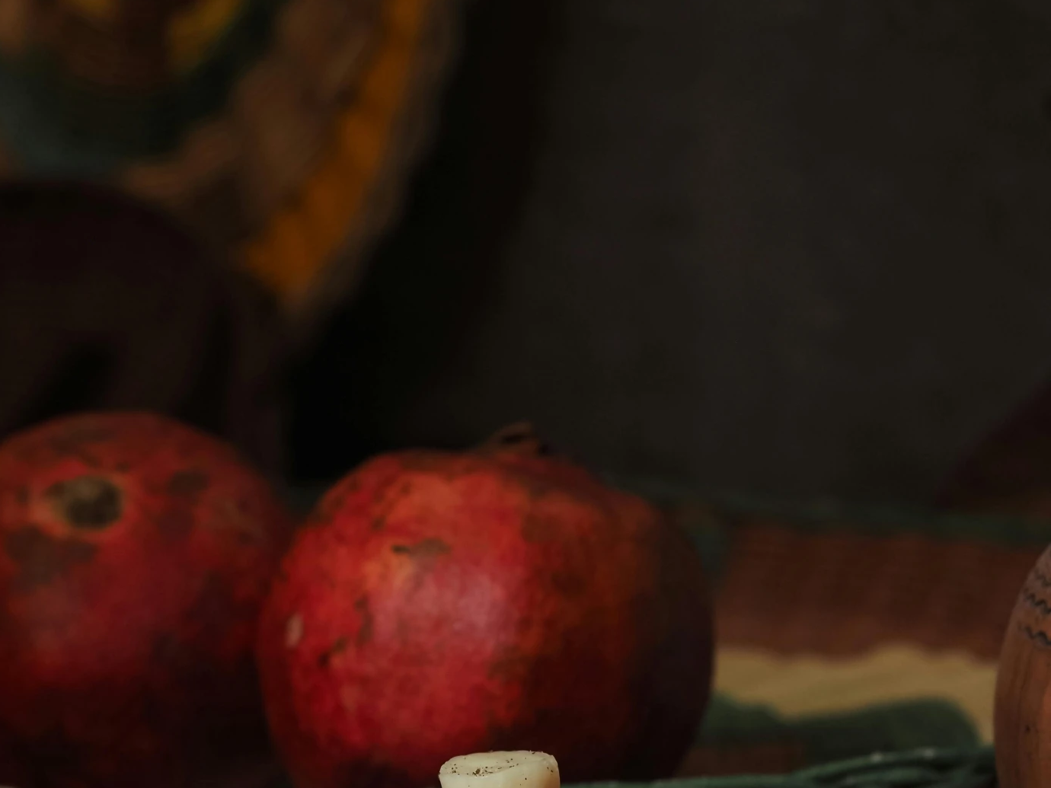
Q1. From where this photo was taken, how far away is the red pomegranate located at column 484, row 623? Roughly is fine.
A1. Its depth is about 0.61 m.

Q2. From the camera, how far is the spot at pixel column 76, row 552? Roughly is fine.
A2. I'd say 0.67 m.

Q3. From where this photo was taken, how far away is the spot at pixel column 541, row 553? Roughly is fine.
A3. 0.61 m.

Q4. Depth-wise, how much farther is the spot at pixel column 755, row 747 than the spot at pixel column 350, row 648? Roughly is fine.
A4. Estimated 0.12 m.

